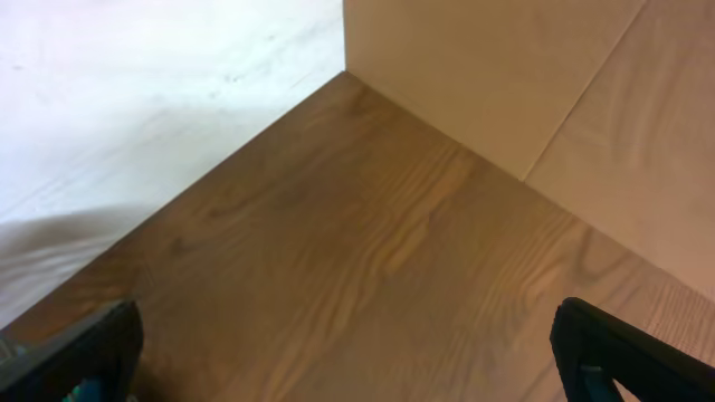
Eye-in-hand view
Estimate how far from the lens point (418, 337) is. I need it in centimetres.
48.9 centimetres

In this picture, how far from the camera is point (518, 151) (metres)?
0.568 metres

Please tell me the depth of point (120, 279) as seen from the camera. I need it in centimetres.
53.9 centimetres

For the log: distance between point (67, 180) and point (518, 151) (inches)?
24.9 inches

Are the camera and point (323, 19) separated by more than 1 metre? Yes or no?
No

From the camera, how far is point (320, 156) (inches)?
25.3 inches

